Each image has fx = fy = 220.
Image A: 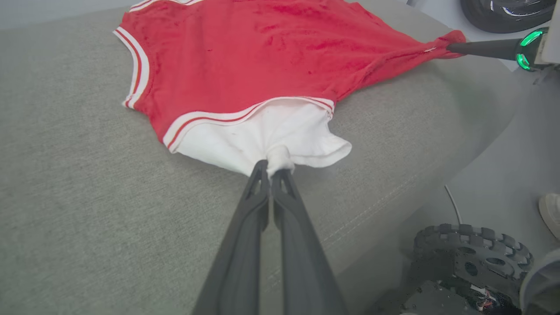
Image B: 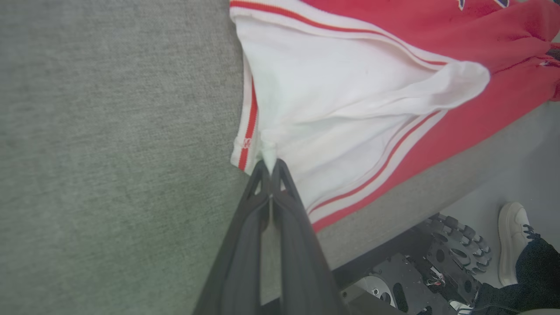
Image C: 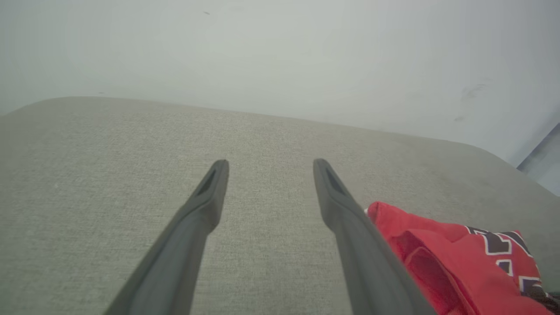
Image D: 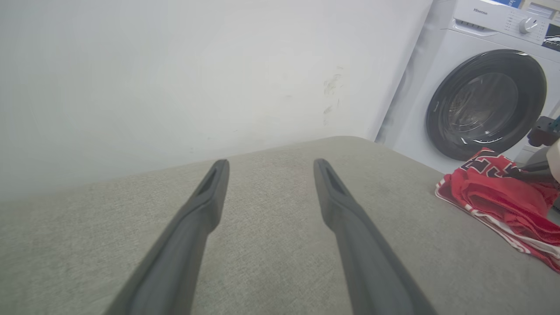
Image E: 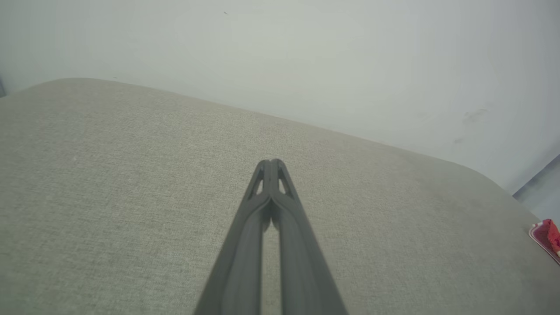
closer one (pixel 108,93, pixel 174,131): pixel 174,131
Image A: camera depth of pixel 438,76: 34cm
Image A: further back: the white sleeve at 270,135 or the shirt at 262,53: the shirt
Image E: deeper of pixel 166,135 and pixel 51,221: pixel 166,135
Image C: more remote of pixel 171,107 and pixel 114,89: pixel 114,89
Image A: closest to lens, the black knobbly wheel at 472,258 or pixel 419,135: pixel 419,135
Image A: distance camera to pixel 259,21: 33cm
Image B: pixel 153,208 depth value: 10cm
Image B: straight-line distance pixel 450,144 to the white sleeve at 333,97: 12cm
